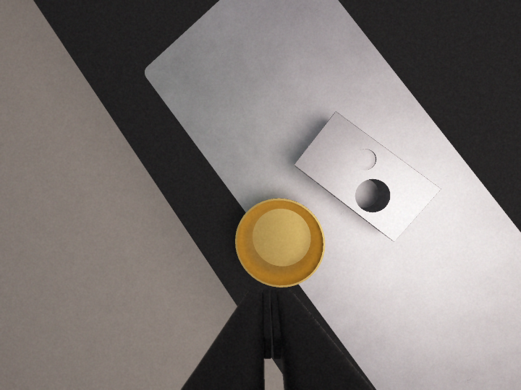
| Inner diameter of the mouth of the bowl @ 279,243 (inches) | 3.9in |
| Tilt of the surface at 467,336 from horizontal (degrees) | 0 degrees |
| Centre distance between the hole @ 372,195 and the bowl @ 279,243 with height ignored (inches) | 4.5in |
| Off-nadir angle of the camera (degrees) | 9 degrees |
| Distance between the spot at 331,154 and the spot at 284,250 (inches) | 5.3in |
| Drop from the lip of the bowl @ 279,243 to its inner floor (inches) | 1.2in |
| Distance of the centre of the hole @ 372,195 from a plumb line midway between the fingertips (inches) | 3.6in |
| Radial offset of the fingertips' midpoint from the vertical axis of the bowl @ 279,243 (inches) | 1.1in |
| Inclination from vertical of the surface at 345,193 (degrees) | 90 degrees |
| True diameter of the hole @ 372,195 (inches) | 1.4in |
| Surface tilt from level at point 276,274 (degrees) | 60 degrees |
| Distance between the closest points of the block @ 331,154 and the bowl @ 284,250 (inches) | 1.1in |
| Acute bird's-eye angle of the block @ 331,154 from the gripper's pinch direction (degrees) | 38 degrees |
